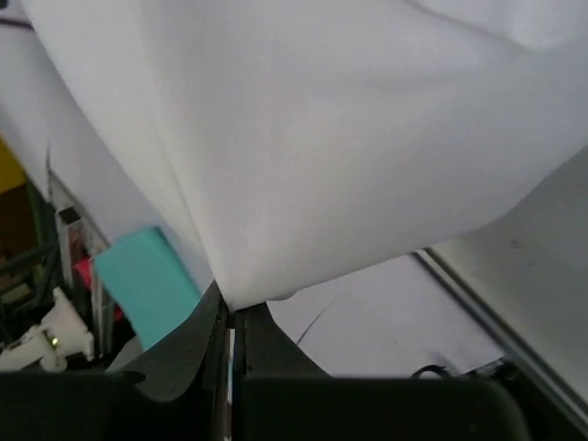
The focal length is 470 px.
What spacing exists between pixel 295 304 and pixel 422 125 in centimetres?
30.6

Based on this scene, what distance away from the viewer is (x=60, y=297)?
3.294 feet

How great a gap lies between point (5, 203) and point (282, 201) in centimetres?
408.3

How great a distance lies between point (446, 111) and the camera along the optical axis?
140 mm

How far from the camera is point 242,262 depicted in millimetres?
123

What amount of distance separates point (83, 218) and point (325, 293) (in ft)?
1.905

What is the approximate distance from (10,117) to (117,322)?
1.487 feet

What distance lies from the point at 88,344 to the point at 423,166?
3.379ft

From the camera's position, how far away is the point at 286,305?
1.438 ft

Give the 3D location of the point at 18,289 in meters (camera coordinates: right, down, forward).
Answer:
(-1.780, 0.447, 2.896)

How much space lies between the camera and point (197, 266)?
1.799 feet

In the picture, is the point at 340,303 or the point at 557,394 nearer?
the point at 557,394

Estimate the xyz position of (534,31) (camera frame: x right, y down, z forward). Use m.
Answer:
(0.083, -0.065, 0.171)

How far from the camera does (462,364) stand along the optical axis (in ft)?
1.021

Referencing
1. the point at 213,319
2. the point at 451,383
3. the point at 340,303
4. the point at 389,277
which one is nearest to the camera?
the point at 451,383

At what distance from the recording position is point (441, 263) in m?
0.293

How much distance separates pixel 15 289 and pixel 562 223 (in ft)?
10.882

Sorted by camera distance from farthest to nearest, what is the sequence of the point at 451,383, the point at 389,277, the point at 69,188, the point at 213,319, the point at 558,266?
the point at 69,188, the point at 389,277, the point at 558,266, the point at 213,319, the point at 451,383

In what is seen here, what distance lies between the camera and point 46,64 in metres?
0.606

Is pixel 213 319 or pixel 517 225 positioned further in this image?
pixel 517 225

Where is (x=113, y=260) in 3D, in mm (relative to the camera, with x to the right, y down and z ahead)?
(-270, 60, 687)

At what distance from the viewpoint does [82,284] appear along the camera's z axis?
3.017 feet
